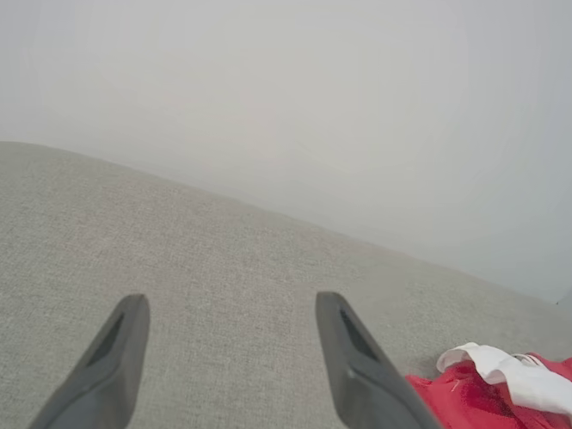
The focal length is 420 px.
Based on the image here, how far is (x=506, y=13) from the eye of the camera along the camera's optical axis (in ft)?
1.923

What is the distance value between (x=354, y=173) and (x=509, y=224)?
299mm

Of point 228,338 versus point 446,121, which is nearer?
point 228,338

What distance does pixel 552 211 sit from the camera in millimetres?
762

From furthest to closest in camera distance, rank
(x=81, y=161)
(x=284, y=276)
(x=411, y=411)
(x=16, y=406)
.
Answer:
1. (x=81, y=161)
2. (x=284, y=276)
3. (x=16, y=406)
4. (x=411, y=411)

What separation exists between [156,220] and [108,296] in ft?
0.349

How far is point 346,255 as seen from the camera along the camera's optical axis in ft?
1.383

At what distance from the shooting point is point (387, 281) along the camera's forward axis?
405mm

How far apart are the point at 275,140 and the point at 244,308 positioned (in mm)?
380

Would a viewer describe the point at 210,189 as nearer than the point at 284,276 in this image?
No

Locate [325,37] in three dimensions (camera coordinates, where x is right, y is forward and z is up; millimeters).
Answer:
(51, 580, 235)

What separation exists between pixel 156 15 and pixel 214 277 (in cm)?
39.0

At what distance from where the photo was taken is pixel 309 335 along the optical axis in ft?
1.026

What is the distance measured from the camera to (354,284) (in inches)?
15.08

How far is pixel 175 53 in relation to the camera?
571 mm

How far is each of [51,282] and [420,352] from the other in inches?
11.02

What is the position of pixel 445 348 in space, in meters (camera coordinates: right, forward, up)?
(0.127, 0.347, -0.107)

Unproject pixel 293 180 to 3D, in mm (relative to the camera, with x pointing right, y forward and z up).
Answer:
(11, 689, 54)

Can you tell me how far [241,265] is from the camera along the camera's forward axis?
0.358 m

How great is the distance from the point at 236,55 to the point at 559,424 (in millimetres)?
522

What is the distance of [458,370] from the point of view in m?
0.297

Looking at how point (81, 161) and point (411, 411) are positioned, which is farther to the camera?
point (81, 161)

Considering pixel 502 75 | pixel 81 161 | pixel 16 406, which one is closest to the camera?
pixel 16 406
